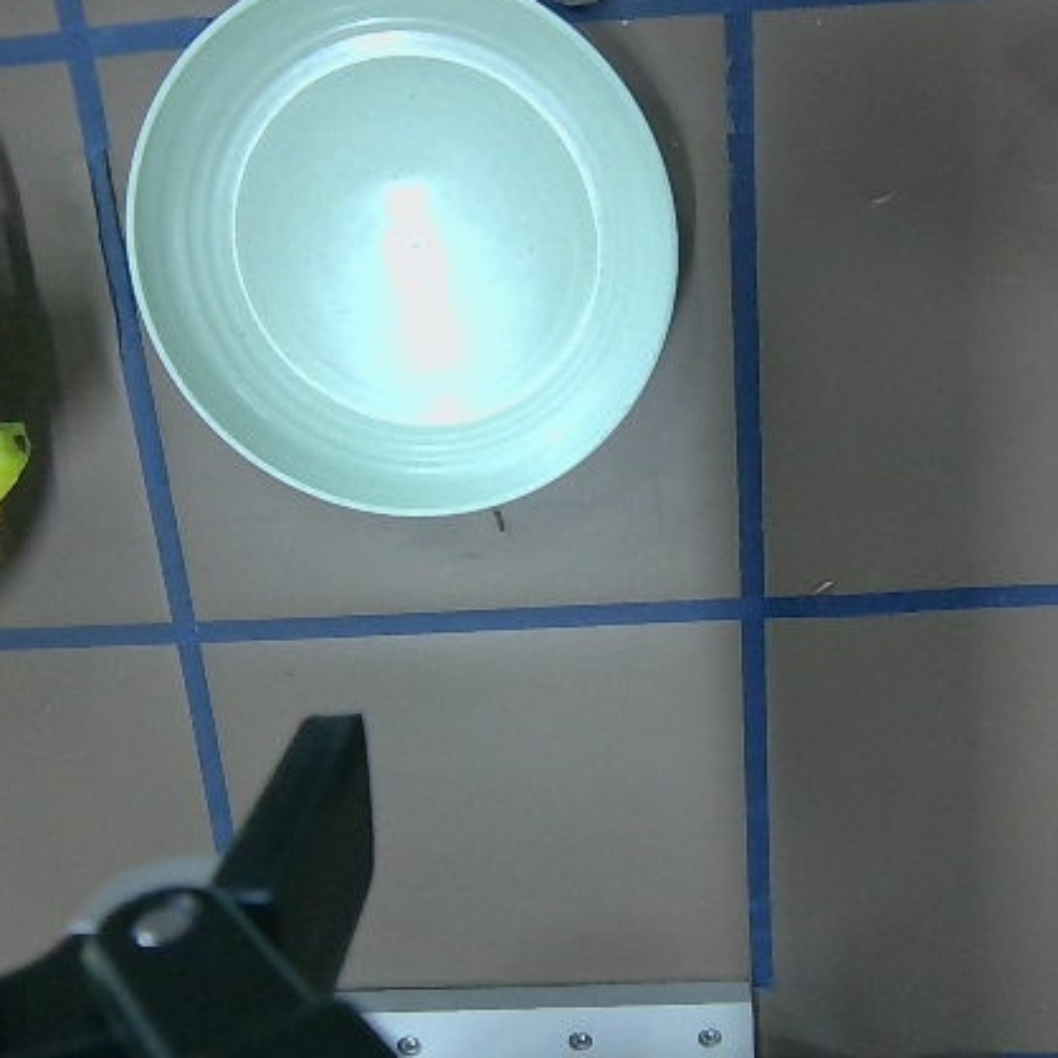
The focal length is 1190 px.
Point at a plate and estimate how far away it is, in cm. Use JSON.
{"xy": [406, 241], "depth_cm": 43.9}
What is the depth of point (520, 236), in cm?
43.7
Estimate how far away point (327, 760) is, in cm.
12.9
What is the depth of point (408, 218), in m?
0.436
